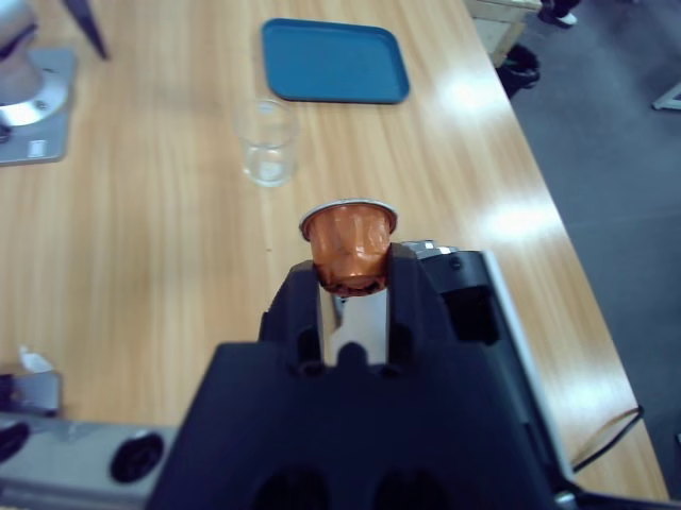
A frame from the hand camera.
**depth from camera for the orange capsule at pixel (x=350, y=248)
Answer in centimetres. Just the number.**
10.7

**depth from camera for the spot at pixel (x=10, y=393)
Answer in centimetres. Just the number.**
28.9

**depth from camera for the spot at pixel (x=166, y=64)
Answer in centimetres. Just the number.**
46.6

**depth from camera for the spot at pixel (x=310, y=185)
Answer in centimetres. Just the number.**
44.9

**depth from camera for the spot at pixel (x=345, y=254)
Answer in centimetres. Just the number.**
10.6

